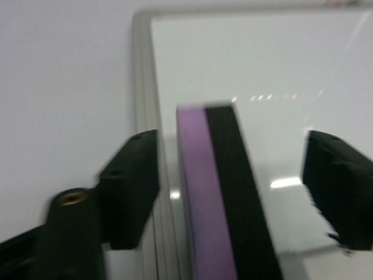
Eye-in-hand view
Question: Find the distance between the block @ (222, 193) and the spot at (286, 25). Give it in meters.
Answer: Approx. 0.229m

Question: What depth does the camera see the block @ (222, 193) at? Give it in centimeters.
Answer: Approx. 9.7cm

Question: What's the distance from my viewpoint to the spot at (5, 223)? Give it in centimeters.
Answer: Approx. 15.0cm

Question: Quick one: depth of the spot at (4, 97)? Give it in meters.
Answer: Approx. 0.206m

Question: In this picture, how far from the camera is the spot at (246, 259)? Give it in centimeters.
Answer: Approx. 8.3cm

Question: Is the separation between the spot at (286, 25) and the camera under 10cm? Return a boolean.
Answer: False

